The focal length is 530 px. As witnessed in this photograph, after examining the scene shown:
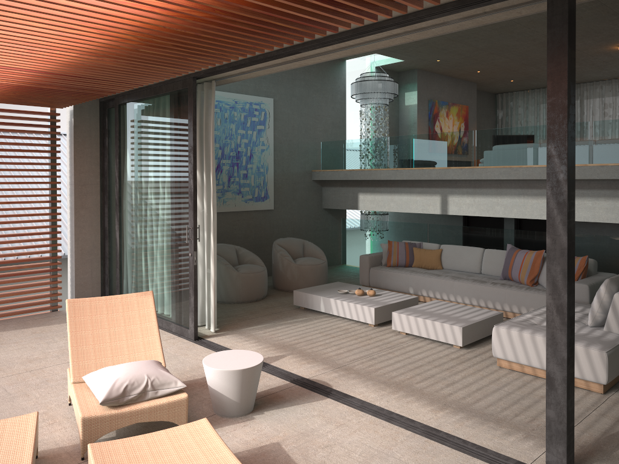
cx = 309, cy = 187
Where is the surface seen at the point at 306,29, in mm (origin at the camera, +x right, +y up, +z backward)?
(-22, 1036, -3504)

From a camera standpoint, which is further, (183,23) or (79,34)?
(79,34)

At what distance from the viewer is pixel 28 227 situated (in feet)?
23.2

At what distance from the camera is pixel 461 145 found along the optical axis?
8.44 meters

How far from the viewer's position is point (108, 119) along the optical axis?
25.1 feet

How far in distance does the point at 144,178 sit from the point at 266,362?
290cm

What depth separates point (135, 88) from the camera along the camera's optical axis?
6.83 meters

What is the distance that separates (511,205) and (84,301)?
6.05 metres

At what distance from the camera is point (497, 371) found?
494 centimetres

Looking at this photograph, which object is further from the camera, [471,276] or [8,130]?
[471,276]

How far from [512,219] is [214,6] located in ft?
26.3

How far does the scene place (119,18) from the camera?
3.32m

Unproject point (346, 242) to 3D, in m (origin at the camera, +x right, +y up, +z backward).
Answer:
(0.76, -1.15, -11.05)

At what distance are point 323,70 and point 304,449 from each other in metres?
8.33

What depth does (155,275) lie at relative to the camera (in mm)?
6568

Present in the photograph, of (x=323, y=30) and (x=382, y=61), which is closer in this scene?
(x=323, y=30)

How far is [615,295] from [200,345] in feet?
13.5

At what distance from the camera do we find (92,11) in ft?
10.2

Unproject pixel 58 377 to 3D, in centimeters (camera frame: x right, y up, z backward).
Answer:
(-228, -173, -487)

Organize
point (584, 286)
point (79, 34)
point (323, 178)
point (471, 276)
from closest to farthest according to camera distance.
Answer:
point (79, 34) < point (584, 286) < point (471, 276) < point (323, 178)

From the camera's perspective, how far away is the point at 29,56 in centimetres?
422

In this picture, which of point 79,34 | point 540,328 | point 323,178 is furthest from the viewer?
point 323,178

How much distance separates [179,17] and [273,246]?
5903mm
